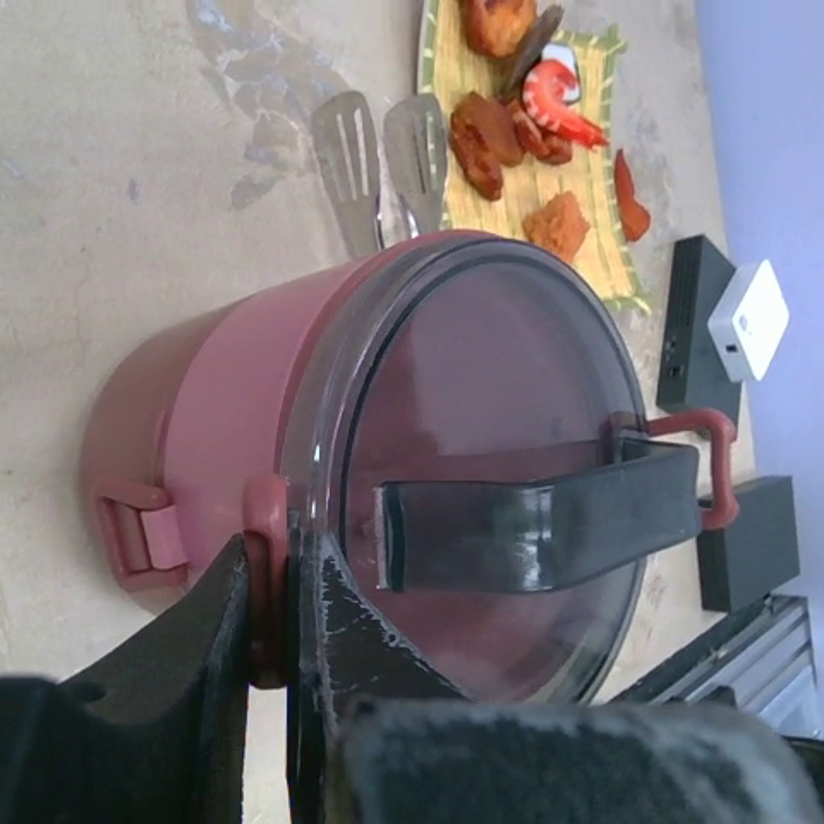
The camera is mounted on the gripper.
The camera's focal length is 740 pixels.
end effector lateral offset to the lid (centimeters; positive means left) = -4.6
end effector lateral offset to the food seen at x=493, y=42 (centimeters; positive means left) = -11.7
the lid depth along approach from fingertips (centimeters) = 5.5
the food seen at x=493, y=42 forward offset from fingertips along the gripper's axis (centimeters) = 41.1
